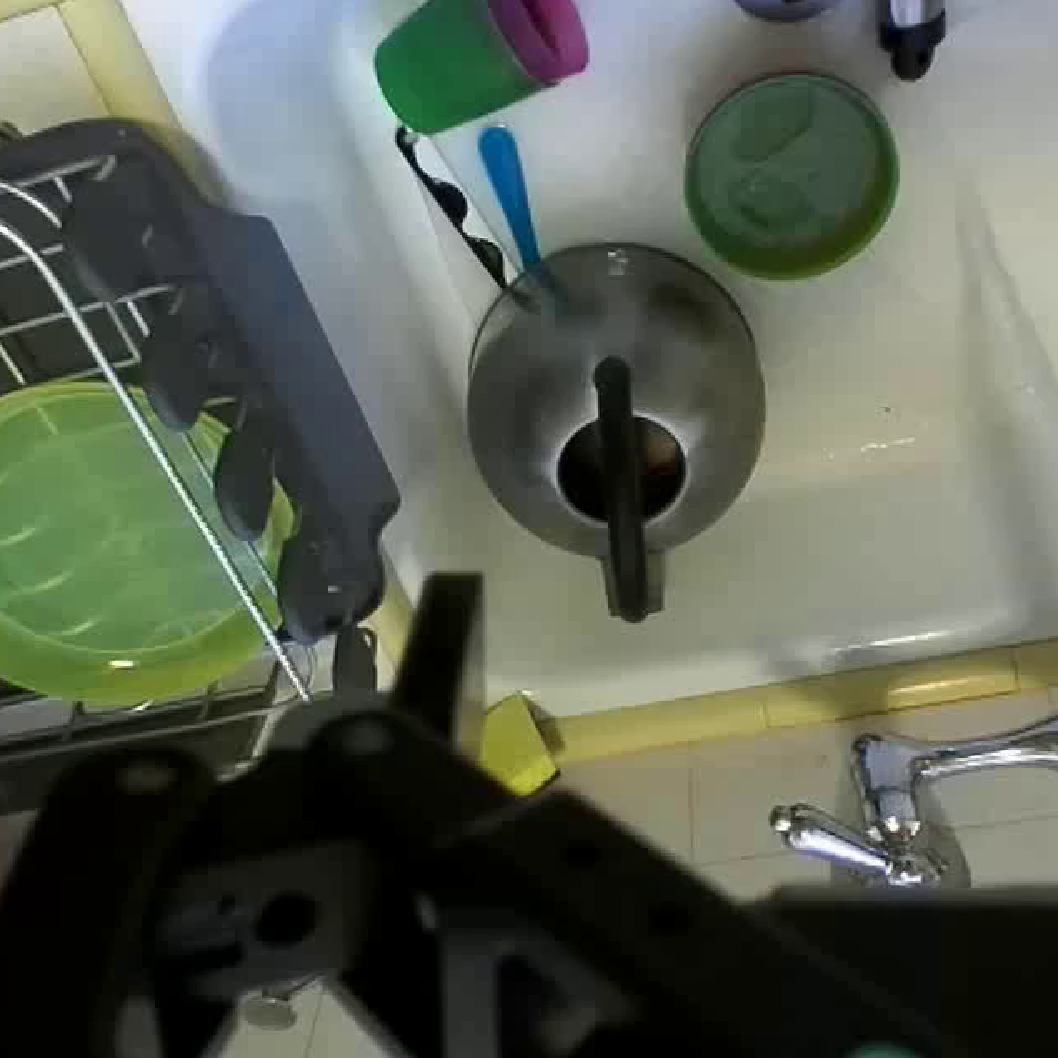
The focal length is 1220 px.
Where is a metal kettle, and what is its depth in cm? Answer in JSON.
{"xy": [615, 402], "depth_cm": 63.0}
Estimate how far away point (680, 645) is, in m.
0.789
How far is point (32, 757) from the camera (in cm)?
72.4
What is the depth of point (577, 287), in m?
0.739
